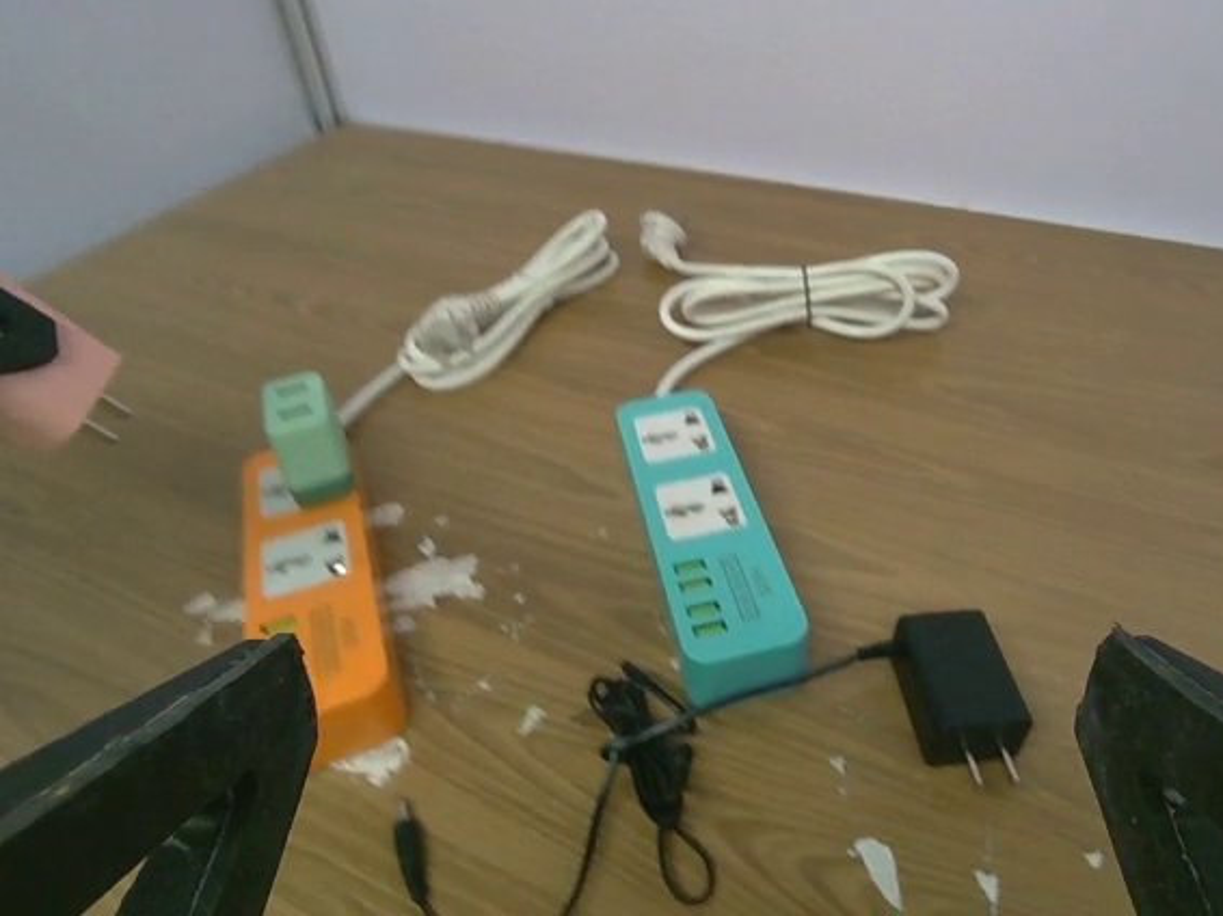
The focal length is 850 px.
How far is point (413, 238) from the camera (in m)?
0.644
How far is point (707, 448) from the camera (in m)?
0.395
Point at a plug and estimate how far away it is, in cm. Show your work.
Position in the image: (966, 709)
Edges: (937, 615), (984, 759)
Apparent size = sqrt((984 - 937)^2 + (759 - 615)^2) = 151 px
Physical size ≈ 5.2 cm
Distance from the camera = focal length * physical size / apparent size = 850 * 5.2 / 151 = 29.3 cm
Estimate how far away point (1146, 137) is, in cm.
58.3
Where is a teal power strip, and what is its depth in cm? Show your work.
Position in the image: (737, 612)
Edges: (655, 556), (768, 527)
Apparent size = sqrt((768 - 655)^2 + (556 - 527)^2) = 117 px
Physical size ≈ 4.8 cm
Distance from the camera = focal length * physical size / apparent size = 850 * 4.8 / 117 = 34.9 cm
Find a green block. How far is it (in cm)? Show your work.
Position in the image: (305, 428)
Edges: (286, 377), (327, 500)
Apparent size = sqrt((327 - 286)^2 + (500 - 377)^2) = 130 px
Physical size ≈ 5.7 cm
Distance from the camera = focal length * physical size / apparent size = 850 * 5.7 / 130 = 37.3 cm
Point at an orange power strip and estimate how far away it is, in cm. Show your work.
Position in the image: (310, 558)
Edges: (246, 619), (377, 592)
Apparent size = sqrt((377 - 246)^2 + (619 - 592)^2) = 134 px
Physical size ≈ 5.0 cm
Distance from the camera = focal length * physical size / apparent size = 850 * 5.0 / 134 = 31.7 cm
